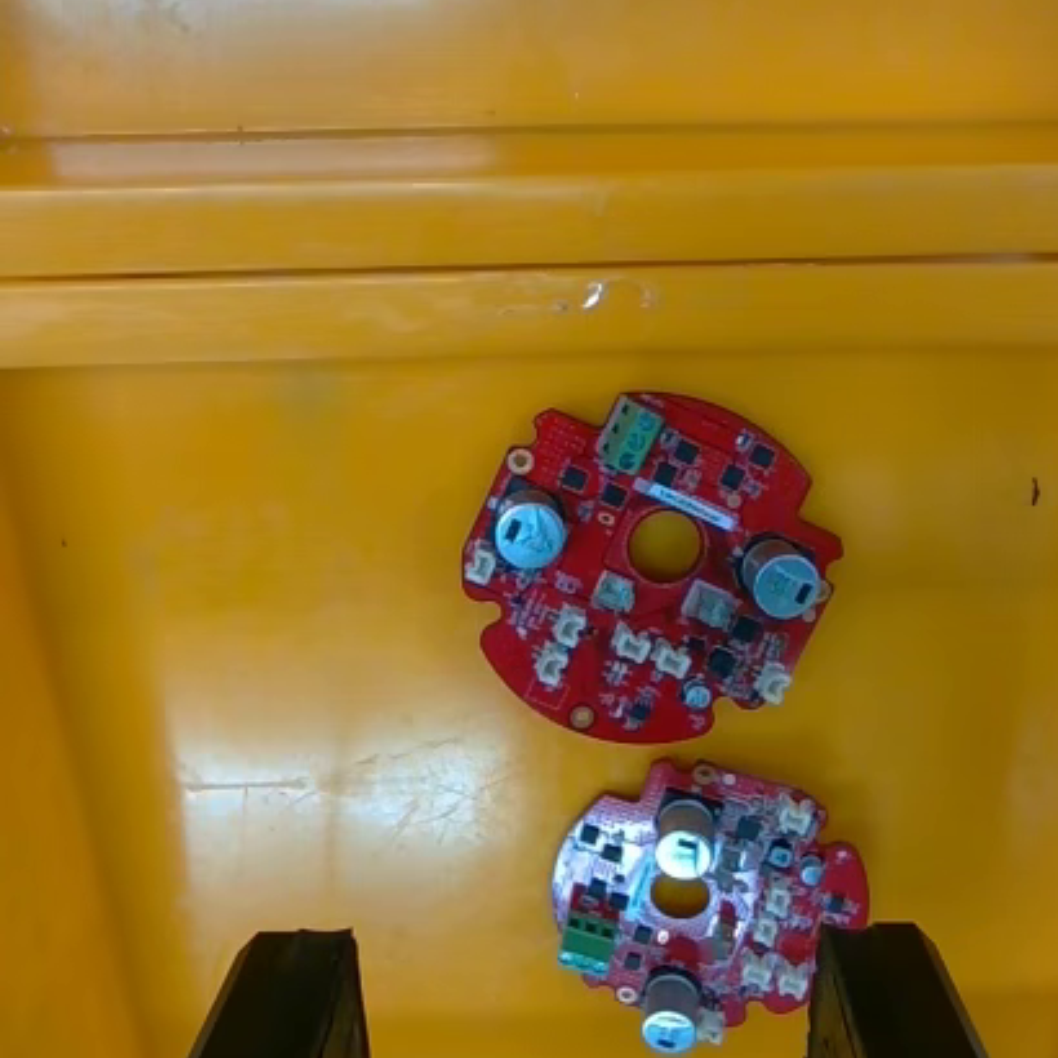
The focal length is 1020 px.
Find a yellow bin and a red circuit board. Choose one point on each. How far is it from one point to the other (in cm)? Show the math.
Yellow bin: at (935, 119), depth ≈ 22.9 cm
Red circuit board: at (592, 641), depth ≈ 25.8 cm
Gap in the image plane ≈ 14.5 cm
Depth gap = 25.8 - 22.9 = 2.9 cm
Total distance = sqrt(gap in the image plane^2 + depth gap^2) = sqrt(14.5^2 + 2.9^2) = 14.8 cm
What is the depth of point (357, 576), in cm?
26.5
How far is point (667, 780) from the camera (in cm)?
28.5
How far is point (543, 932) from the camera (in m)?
0.311
